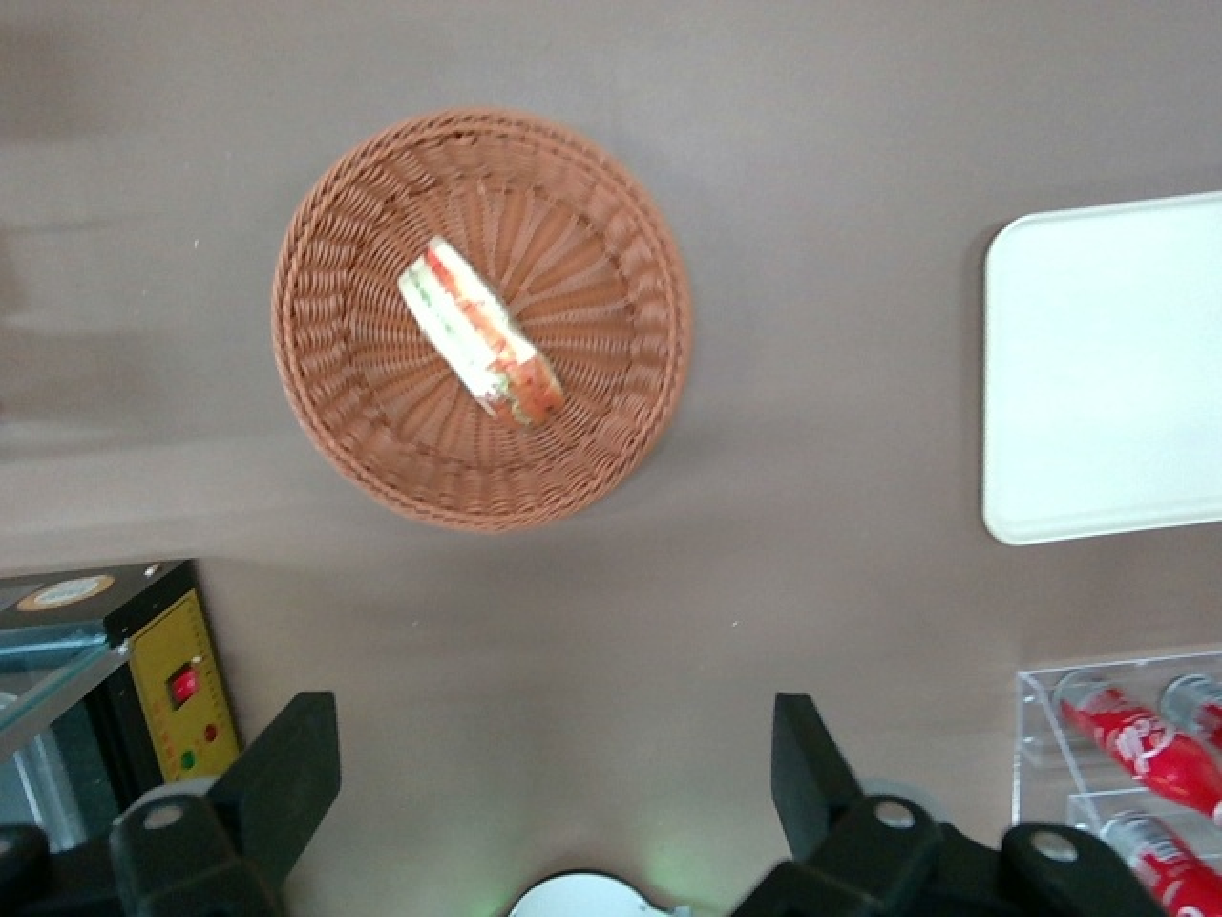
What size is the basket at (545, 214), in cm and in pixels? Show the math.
Actual size: about 29.1 cm
Opposite edges: (482, 109), (482, 530)
Size in pixels = 530 - 109 = 421 px
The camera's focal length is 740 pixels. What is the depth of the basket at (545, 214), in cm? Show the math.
Distance = focal length * actual size / size in pixels = 740 * 29.1 / 421 = 51.1 cm
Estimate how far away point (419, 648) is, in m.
0.641
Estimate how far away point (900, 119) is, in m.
0.544
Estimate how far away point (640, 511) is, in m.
0.615
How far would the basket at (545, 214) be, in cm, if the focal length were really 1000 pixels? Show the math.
Distance = focal length * actual size / size in pixels = 1000 * 29.1 / 421 = 69.1 cm
